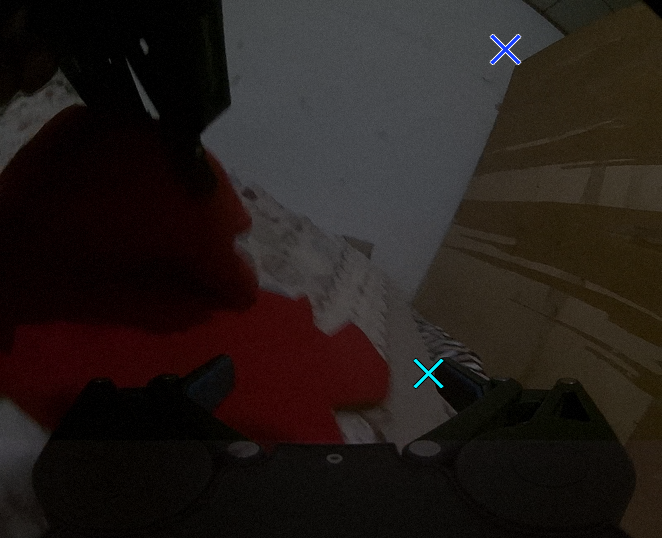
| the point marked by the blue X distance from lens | 133cm. |
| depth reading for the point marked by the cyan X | 45cm. |
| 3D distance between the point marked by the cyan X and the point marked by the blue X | 211cm. |
